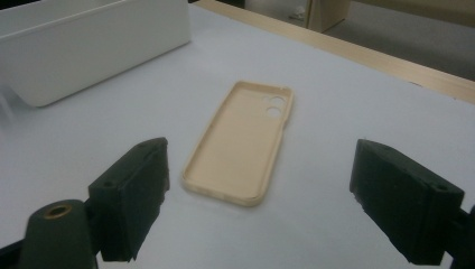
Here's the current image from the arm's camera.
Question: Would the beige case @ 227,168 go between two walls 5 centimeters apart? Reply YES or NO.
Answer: NO

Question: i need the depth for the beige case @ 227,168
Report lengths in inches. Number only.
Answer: 9.5

